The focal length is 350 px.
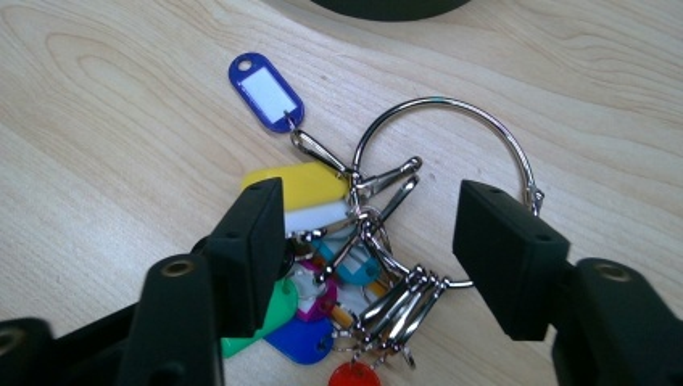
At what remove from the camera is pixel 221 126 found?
0.165 meters

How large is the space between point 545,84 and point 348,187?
0.114 metres

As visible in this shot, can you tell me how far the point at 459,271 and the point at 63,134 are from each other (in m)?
0.193

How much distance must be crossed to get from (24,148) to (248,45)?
0.377 ft

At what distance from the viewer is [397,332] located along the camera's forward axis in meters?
0.133

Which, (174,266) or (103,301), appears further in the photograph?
(103,301)

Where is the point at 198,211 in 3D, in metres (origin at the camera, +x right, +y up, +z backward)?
(-0.063, -0.008, -0.157)

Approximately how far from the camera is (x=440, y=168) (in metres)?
0.163

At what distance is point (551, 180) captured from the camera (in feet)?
0.535

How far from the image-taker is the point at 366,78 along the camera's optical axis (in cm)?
17.2

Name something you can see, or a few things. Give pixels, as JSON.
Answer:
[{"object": "ring", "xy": [438, 105]}]

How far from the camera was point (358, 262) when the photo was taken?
5.62 inches

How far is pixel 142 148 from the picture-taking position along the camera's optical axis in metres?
0.162

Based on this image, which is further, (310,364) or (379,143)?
(379,143)

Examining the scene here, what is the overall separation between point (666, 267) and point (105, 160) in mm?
260

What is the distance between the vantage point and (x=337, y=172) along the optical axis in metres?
0.155

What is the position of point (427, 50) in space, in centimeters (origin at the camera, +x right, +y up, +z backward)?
(4.4, 7.3, -17.6)

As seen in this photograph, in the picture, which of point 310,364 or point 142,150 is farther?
point 142,150
